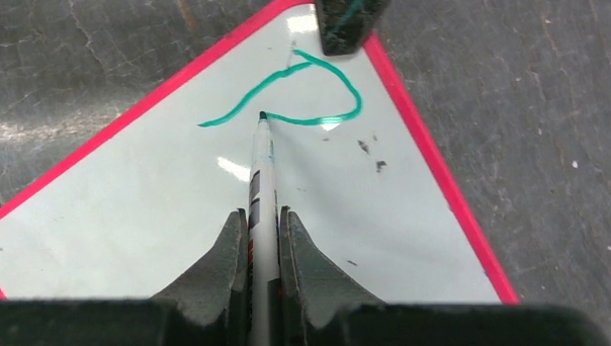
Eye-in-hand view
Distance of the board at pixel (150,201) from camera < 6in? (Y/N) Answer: N.
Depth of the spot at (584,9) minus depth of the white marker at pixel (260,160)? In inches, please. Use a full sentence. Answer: The distance from the camera to the spot at (584,9) exceeds that to the white marker at pixel (260,160) by 13.7in.
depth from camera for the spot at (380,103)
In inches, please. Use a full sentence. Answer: The estimated depth of the spot at (380,103) from the camera is 6.9in.
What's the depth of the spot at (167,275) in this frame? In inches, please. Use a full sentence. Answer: From the viewpoint of this photo, the spot at (167,275) is 9.6in away.
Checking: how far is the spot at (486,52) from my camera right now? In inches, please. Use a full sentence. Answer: From where the picture was taken, the spot at (486,52) is about 18.3in away.
